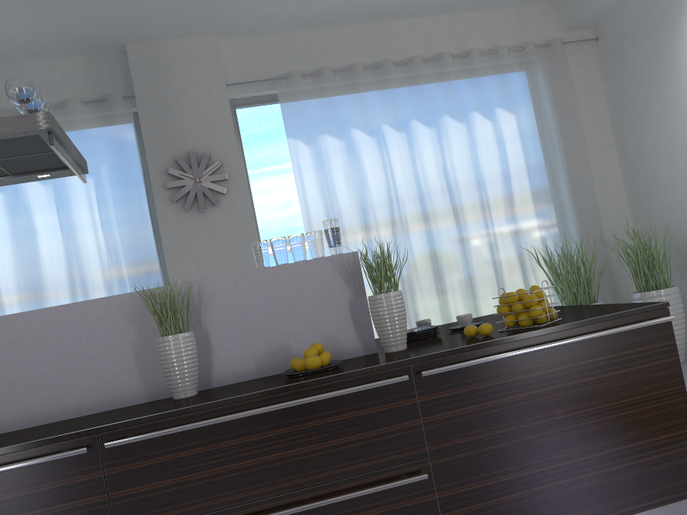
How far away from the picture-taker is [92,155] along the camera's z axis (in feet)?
18.5

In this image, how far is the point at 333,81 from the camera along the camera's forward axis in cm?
609

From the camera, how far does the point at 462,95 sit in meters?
6.33

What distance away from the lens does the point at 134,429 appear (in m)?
2.29

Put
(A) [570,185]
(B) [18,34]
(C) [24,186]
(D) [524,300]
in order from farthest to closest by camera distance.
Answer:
(A) [570,185] > (C) [24,186] > (B) [18,34] > (D) [524,300]

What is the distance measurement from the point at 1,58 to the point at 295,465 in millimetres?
4682

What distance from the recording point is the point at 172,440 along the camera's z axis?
91.0 inches

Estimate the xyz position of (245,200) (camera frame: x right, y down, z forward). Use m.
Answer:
(-0.82, -0.48, 5.79)

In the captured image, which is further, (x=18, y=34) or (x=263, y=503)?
(x=18, y=34)

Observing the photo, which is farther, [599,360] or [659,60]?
[659,60]

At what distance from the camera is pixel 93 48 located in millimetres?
5686

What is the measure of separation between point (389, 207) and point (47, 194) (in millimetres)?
2830

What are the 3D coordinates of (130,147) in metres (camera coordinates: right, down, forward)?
(-1.75, -0.90, 5.70)

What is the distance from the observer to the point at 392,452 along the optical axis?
2.46 metres

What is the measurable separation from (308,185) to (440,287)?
147 cm

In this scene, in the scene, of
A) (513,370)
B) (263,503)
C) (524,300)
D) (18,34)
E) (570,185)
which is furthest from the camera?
(570,185)

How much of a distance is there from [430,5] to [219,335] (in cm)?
439

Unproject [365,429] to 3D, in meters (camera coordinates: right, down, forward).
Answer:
(0.08, 0.61, 2.44)

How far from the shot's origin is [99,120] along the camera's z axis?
226 inches

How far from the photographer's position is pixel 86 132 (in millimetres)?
5645

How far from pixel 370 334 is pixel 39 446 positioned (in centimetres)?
135

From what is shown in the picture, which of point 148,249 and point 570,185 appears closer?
point 148,249

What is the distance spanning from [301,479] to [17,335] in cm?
125
